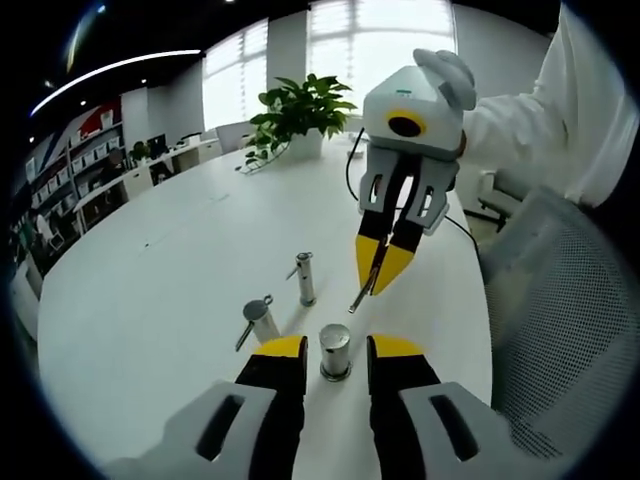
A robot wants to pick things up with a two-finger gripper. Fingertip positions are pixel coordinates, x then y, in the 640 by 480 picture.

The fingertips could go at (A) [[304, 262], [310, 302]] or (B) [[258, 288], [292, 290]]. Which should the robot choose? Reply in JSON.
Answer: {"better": "A", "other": "finger_hits_object"}

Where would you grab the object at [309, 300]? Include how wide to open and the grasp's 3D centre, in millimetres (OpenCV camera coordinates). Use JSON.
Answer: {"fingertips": [[287, 279], [321, 280]], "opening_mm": 35, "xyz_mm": [-30, 36, 209]}

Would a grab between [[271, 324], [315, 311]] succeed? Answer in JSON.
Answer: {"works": false, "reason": "misses"}

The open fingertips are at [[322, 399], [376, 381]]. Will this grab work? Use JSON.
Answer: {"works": false, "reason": "misses"}

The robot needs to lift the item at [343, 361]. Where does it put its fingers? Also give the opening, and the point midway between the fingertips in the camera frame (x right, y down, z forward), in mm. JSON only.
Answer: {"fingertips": [[309, 363], [359, 348]], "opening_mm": 40, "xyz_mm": [1, 83, 142]}

